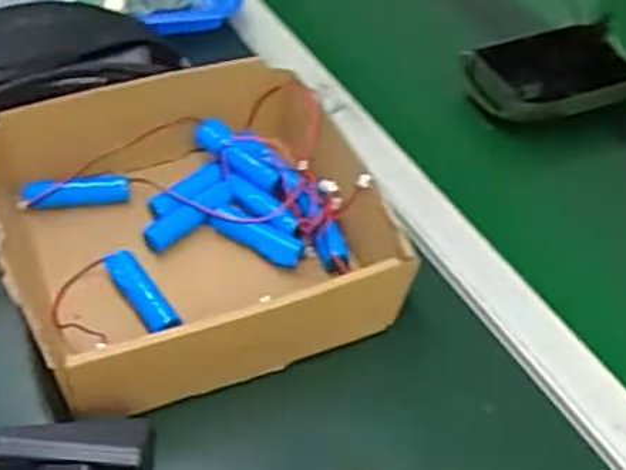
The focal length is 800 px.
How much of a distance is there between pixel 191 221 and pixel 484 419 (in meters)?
0.22

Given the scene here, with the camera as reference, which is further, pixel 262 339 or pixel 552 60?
pixel 552 60

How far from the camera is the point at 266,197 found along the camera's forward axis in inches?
21.64

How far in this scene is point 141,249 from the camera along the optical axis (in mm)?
529

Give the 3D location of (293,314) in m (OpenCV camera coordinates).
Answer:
(-0.010, 0.042, 0.424)

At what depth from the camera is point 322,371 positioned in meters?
0.48

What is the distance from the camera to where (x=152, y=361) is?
1.364ft

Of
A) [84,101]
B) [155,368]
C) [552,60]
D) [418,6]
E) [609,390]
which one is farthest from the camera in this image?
[418,6]

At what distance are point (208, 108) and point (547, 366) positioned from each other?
0.926ft

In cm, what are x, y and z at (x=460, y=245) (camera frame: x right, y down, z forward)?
(10.1, 0.7, 54.8)

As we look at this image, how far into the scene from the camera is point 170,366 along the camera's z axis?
42.6 cm

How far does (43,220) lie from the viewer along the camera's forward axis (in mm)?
540

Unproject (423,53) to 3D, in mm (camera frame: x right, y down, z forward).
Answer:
(150, -247, 1093)

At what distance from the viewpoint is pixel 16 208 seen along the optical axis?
21.23 inches

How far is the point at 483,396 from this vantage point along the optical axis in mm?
469

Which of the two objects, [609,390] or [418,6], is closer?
[609,390]

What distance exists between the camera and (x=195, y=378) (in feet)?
1.46

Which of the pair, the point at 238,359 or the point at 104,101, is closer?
the point at 238,359

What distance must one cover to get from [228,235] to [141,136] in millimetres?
97

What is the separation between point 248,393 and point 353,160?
0.573 feet

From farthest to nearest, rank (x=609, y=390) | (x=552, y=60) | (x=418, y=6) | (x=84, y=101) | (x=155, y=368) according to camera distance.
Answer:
(x=418, y=6)
(x=552, y=60)
(x=84, y=101)
(x=609, y=390)
(x=155, y=368)

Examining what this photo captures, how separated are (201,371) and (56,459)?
0.333 ft

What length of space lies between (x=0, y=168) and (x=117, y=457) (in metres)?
0.25
